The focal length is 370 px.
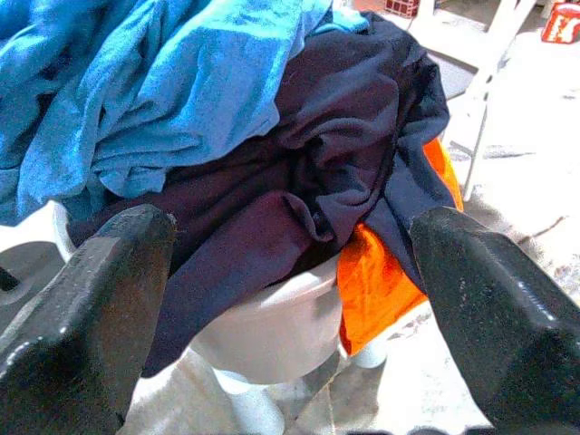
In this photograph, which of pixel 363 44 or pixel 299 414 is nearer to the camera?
pixel 363 44

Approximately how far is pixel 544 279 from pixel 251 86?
164mm

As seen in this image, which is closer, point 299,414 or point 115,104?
point 115,104

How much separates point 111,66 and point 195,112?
1.92 inches

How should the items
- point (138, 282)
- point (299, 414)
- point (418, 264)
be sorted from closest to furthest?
point (138, 282) < point (418, 264) < point (299, 414)

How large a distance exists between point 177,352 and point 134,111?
0.432 ft

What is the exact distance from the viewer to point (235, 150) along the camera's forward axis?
0.219 metres

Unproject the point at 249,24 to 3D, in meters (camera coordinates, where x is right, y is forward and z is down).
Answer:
(-0.021, 0.188, -0.099)

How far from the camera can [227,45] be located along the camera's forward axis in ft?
0.610

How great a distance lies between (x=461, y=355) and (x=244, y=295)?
0.440 ft

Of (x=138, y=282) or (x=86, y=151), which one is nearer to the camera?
(x=138, y=282)

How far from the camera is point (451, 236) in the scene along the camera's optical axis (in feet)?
0.266

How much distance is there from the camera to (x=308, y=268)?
215 mm

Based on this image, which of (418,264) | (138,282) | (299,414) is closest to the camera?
(138,282)

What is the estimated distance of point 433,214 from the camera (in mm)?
96

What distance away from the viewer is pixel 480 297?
0.231 ft

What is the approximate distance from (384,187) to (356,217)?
28mm

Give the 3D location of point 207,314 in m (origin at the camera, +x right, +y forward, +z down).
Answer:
(-0.043, 0.191, 0.051)

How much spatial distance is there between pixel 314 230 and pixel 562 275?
36.38 inches

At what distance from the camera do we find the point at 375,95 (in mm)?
216

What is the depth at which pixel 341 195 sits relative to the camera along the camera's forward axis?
0.202 meters

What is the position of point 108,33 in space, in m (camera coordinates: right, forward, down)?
(-0.102, 0.204, -0.102)

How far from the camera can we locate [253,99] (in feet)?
0.644
